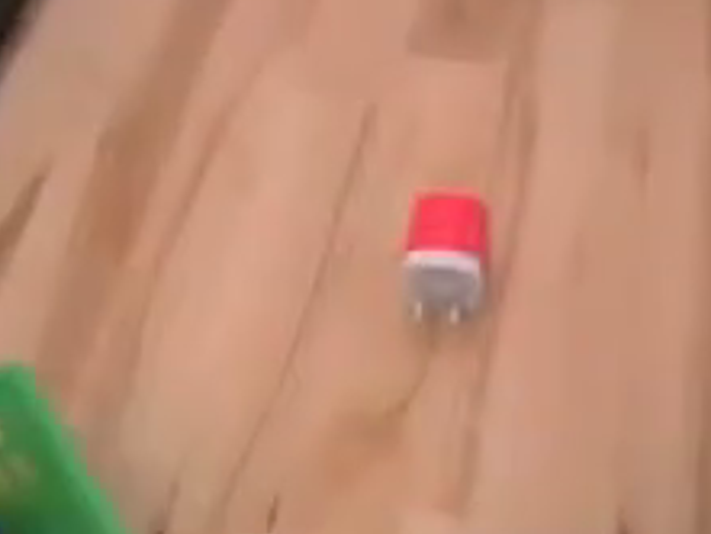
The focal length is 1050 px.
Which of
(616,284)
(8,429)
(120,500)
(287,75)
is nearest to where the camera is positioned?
(8,429)

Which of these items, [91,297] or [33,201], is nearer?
[91,297]

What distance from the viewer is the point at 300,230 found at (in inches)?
17.11

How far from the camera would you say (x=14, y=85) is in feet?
1.644

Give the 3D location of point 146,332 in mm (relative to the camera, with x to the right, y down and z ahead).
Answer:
(-80, 26, 409)

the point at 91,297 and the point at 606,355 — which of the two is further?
the point at 91,297

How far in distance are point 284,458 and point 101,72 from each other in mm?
223

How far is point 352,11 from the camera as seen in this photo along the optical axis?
51.3 centimetres

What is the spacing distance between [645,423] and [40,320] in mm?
235

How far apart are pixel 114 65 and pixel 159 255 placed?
117 mm

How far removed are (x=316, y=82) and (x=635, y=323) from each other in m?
0.187

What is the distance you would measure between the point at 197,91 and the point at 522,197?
158 millimetres

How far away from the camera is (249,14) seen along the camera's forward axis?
1.703ft

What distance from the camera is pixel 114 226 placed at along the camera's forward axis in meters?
0.444

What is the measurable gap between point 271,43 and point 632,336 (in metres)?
0.225

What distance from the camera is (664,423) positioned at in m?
0.363

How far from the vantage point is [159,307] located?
416mm

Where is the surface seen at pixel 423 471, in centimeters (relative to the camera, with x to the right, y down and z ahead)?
(2.4, 7.2, 36.1)

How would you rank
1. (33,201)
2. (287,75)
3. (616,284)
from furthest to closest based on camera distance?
(287,75) → (33,201) → (616,284)

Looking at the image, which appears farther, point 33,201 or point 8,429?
point 33,201

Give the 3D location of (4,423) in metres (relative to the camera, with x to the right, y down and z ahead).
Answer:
(-0.112, 0.051, 0.338)

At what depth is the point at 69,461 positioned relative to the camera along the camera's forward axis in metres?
0.311

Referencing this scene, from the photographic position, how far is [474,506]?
1.152 ft
